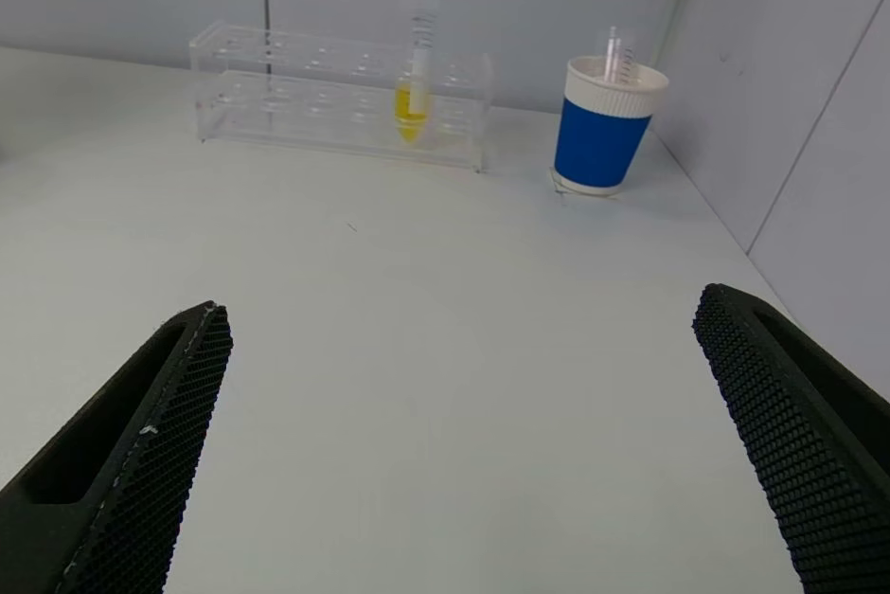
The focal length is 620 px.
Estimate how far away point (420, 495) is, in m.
0.258
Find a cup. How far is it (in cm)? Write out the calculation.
Pixel: (605, 109)
Edges: (594, 195), (616, 83)
Apparent size = √((616 - 594)² + (195 - 83)²) = 114 px
Real size ≈ 8.8 cm
Depth = focal length × real size / apparent size = 620 × 8.8 / 114 = 47.9 cm
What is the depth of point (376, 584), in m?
0.226
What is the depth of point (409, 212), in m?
0.449
